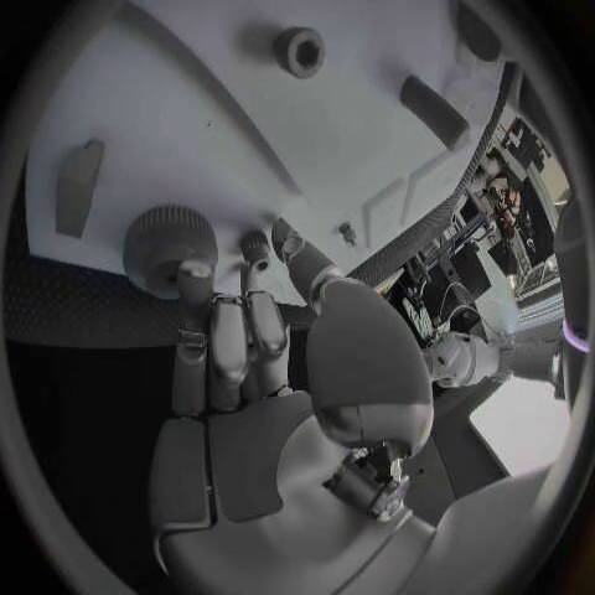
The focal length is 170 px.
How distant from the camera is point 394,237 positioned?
26.7cm

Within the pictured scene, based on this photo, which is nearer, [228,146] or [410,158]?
[228,146]

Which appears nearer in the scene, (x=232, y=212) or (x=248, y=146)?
(x=248, y=146)

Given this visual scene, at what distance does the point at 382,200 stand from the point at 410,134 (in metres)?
0.06

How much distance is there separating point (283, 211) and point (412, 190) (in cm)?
16.5

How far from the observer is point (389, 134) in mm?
85

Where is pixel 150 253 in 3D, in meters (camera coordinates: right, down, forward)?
(-0.076, -0.019, 0.068)

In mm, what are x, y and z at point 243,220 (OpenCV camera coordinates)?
(-33, -41, 104)

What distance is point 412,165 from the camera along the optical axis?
0.12m

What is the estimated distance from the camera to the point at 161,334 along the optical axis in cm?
16.8

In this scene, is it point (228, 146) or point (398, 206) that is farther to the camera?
point (398, 206)

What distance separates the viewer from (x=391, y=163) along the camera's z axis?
0.361 feet

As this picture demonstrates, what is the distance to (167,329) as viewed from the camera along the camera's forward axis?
16.8 centimetres

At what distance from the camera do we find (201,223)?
8.2 centimetres

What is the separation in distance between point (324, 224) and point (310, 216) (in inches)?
0.95

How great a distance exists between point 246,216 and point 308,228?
6.2 centimetres

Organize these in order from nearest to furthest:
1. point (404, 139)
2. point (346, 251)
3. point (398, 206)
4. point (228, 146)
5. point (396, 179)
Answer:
point (228, 146), point (404, 139), point (396, 179), point (398, 206), point (346, 251)

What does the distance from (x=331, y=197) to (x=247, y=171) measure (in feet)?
0.23

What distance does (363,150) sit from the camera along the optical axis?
0.09 m

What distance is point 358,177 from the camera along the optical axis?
0.374 feet

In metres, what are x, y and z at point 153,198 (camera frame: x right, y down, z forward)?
(-0.070, -0.039, 0.060)

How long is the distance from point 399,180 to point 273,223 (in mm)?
133

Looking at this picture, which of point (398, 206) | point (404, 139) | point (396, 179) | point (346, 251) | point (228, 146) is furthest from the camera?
point (346, 251)
